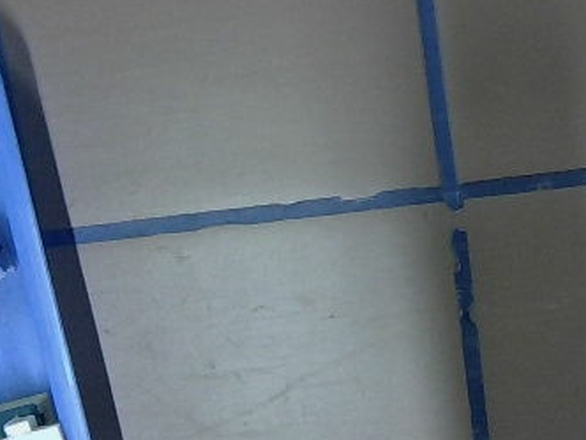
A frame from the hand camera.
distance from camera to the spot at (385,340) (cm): 49.3
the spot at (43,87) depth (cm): 47.5
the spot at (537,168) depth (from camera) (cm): 45.9
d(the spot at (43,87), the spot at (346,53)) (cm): 16.9
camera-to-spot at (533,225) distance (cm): 46.7
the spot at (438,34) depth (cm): 44.6
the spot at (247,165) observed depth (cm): 47.4
